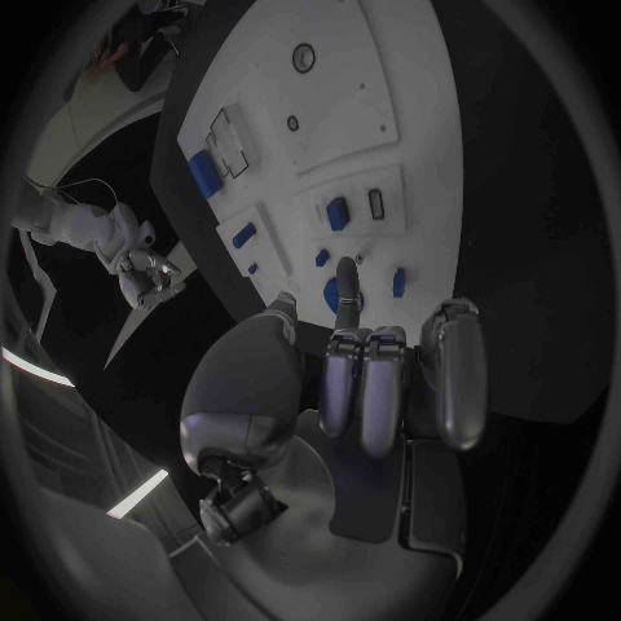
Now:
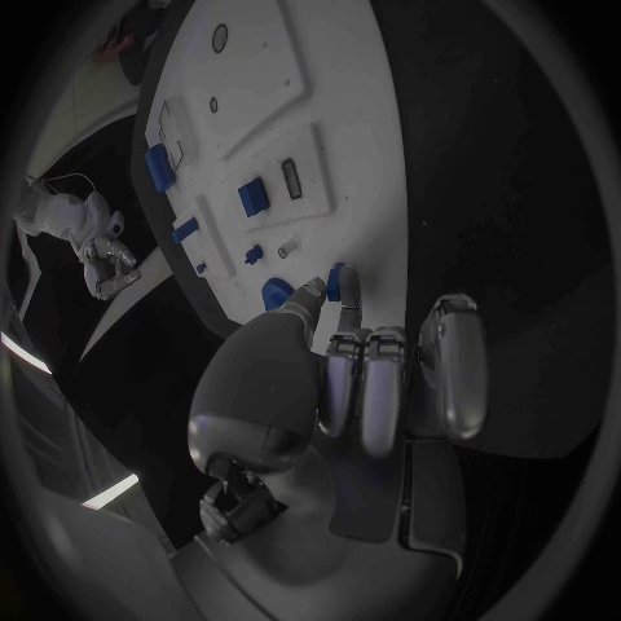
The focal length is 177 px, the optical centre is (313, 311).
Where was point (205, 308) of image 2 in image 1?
[240, 305]
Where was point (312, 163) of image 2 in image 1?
[397, 196]
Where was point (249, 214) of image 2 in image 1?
[334, 228]
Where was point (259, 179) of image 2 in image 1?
[342, 198]
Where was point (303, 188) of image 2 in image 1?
[386, 212]
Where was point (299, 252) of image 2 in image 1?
[369, 258]
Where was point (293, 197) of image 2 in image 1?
[374, 217]
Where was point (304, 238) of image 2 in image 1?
[376, 248]
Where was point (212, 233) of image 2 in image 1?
[272, 238]
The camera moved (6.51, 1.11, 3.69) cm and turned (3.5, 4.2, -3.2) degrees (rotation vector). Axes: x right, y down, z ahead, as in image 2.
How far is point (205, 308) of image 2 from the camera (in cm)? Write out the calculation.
Match in image 1: (240, 305)
Lens distortion: too large to triangulate
Depth ≈ 50.0 cm
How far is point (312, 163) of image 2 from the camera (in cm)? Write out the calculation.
Match in image 1: (397, 196)
Lens distortion: too large to triangulate
Depth ≈ 9.9 cm
